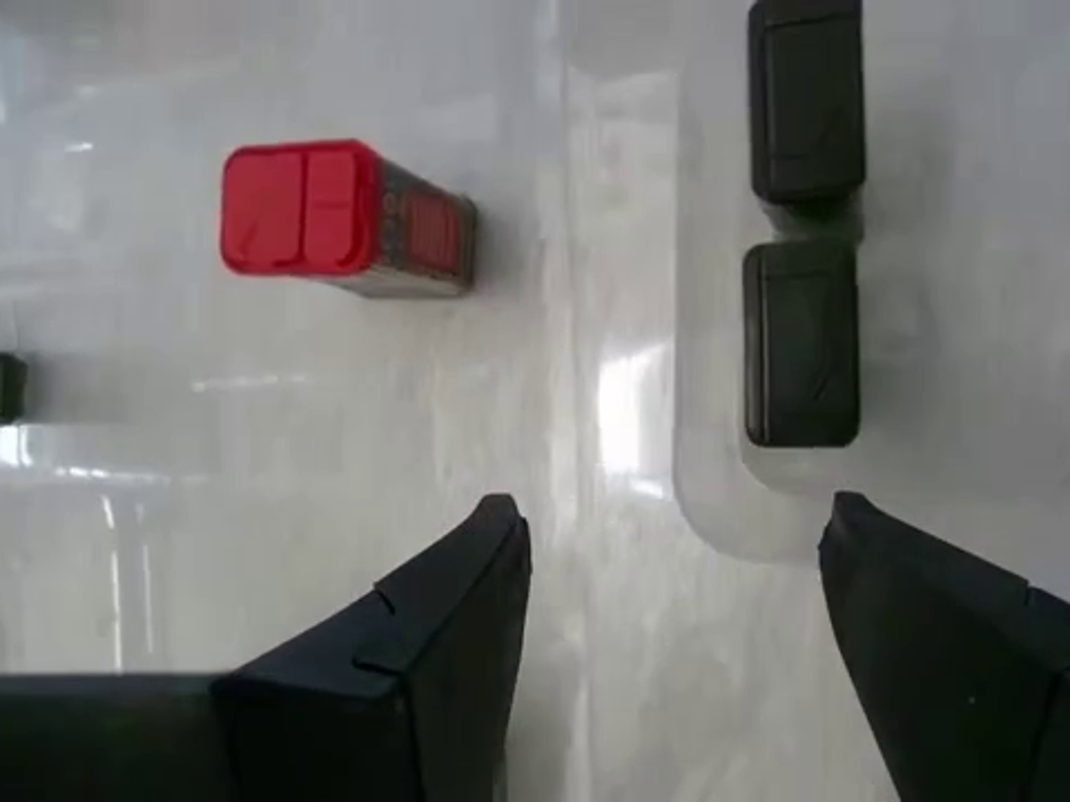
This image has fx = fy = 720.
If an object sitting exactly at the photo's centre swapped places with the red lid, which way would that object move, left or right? left
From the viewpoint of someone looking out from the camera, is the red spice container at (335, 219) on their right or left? left
